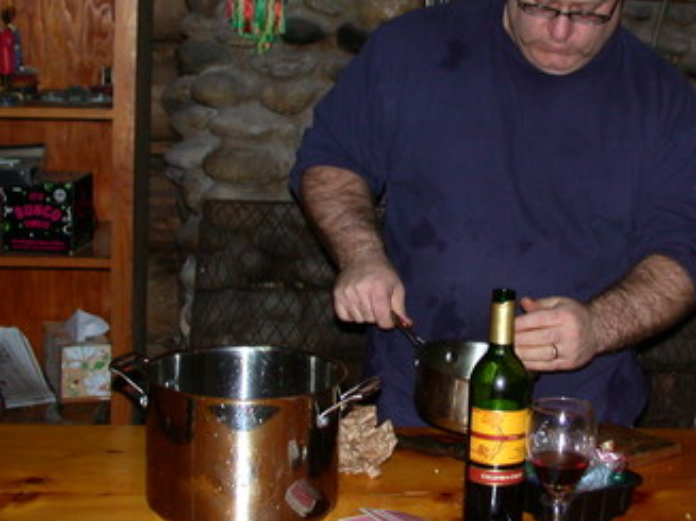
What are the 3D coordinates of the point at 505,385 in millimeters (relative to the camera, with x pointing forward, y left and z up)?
(1450, -191, -152)

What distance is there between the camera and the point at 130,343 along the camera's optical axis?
11.3 feet

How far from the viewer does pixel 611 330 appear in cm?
193

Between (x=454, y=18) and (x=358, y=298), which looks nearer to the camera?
(x=358, y=298)

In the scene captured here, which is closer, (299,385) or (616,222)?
(299,385)

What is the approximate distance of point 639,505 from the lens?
1.62 m

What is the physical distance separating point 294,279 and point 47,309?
0.86 metres

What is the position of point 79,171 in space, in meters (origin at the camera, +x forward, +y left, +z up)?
(3.70, 0.81, 0.27)

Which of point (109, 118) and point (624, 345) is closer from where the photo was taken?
point (624, 345)

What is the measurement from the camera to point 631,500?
1.59m

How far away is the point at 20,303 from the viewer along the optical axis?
375 cm

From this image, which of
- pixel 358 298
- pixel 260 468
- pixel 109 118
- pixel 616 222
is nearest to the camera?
pixel 260 468

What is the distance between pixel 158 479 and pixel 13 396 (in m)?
2.14

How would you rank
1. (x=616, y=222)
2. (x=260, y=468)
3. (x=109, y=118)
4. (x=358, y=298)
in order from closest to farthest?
(x=260, y=468) → (x=358, y=298) → (x=616, y=222) → (x=109, y=118)

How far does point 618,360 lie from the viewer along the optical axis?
2.26 m

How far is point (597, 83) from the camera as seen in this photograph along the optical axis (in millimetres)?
2245

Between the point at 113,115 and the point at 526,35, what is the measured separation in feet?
4.91

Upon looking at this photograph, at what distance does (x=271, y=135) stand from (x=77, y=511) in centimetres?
197

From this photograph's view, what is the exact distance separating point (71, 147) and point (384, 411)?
6.02 feet

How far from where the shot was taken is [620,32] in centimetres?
232

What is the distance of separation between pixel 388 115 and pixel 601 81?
1.36ft

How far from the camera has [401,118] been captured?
7.55ft

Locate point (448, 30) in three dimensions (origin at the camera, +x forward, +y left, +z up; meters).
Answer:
(2.33, -0.20, 0.45)
